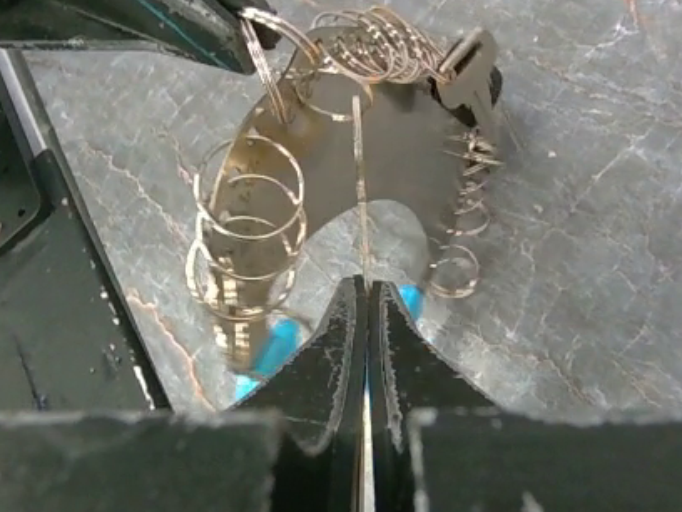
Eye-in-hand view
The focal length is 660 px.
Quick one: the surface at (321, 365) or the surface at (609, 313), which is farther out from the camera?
the surface at (609, 313)
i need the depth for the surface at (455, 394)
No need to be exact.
0.09 m
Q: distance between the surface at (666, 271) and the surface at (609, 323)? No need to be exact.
0.03 m
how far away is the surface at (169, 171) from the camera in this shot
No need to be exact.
0.38 m
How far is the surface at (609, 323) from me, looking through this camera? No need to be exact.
0.26 m
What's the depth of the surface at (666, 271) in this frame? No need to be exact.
0.25 m
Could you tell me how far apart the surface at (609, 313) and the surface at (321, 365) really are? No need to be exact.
0.19 m
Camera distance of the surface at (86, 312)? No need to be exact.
0.37 m
